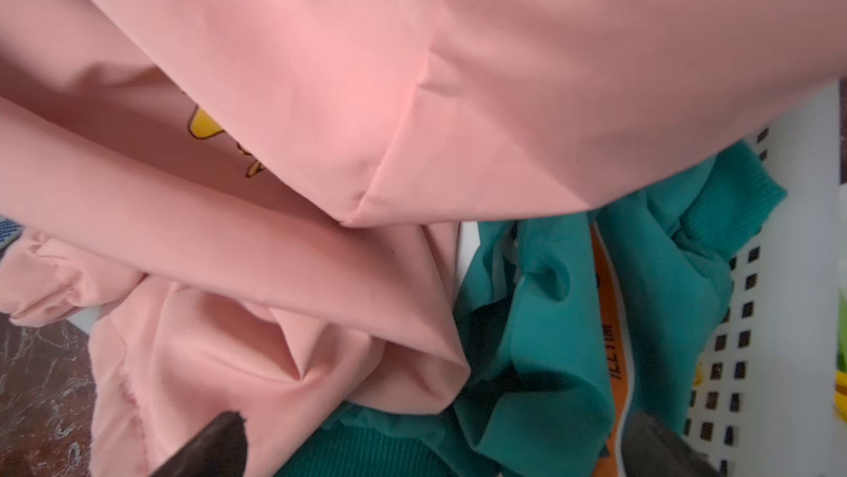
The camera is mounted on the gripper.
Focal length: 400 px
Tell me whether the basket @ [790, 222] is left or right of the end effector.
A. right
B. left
A
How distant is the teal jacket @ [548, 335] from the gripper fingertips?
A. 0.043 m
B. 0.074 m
A
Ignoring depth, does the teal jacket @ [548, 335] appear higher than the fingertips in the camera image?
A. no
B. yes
B
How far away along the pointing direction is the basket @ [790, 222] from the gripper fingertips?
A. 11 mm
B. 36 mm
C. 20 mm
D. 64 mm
D
